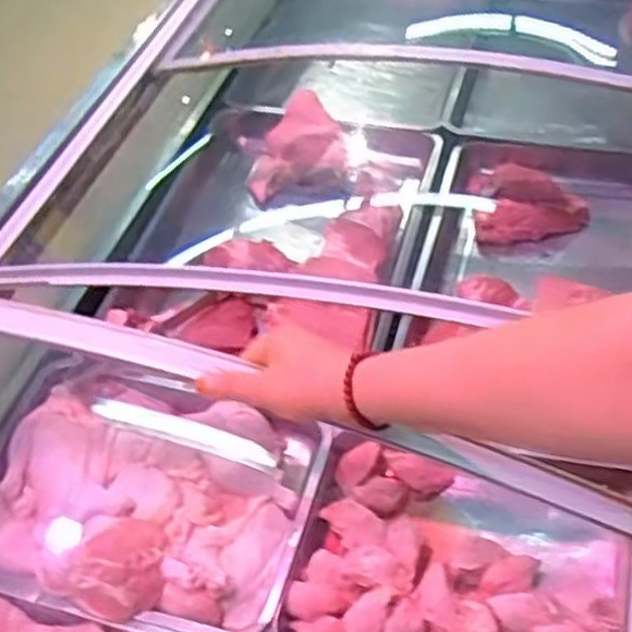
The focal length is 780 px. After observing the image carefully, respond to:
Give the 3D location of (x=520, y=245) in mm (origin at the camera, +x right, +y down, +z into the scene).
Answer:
(306, -105, 1170)

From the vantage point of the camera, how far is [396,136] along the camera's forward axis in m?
1.271

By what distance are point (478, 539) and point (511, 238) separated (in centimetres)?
51.4

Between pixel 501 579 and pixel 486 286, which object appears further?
pixel 486 286

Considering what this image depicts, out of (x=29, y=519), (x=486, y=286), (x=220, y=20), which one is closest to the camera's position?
(x=29, y=519)

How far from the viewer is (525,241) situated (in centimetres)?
117.4

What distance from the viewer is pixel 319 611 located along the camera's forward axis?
31.26 inches

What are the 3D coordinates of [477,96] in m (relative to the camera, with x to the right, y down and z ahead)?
(0.289, -0.389, 1.414)

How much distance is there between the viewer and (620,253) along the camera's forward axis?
1121 millimetres

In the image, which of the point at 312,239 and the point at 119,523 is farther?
the point at 312,239

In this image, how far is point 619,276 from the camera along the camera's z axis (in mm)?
1101

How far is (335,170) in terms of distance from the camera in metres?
1.236

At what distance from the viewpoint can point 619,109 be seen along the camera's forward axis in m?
1.220

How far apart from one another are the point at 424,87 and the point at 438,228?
0.446 m

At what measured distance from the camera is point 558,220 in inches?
46.31

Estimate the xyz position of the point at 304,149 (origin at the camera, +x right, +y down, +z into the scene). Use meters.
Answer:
(-0.016, -0.259, 1.258)

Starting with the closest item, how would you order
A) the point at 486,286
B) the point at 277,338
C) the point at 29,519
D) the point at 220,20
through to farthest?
the point at 277,338, the point at 29,519, the point at 486,286, the point at 220,20

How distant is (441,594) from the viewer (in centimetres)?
79.8

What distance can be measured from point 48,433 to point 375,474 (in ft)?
1.254

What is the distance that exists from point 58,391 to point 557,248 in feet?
2.375

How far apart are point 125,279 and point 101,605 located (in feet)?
1.078

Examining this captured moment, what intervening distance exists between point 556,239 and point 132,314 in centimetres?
62.3

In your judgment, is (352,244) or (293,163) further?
(293,163)
